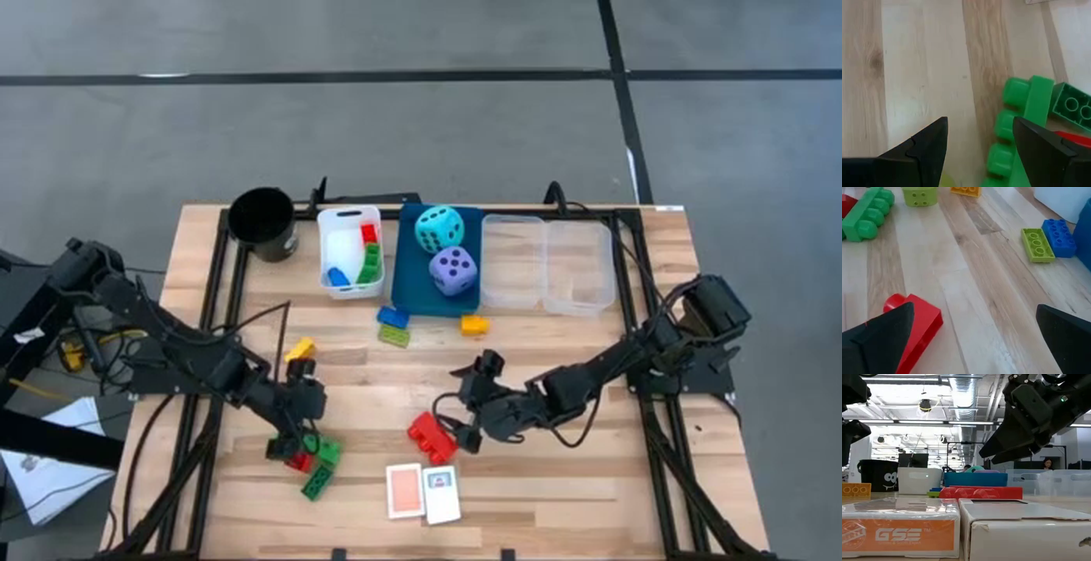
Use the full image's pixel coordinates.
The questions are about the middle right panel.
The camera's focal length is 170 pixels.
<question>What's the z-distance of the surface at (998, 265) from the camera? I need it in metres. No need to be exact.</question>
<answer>0.24 metres</answer>
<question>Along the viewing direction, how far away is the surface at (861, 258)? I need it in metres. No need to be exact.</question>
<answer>0.24 metres</answer>
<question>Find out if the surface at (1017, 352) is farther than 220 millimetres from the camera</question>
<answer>no</answer>
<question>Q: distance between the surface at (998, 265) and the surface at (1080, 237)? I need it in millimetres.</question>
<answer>119 millimetres</answer>
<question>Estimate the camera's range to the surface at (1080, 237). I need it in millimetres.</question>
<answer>237 millimetres</answer>
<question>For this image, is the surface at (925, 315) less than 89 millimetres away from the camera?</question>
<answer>no</answer>
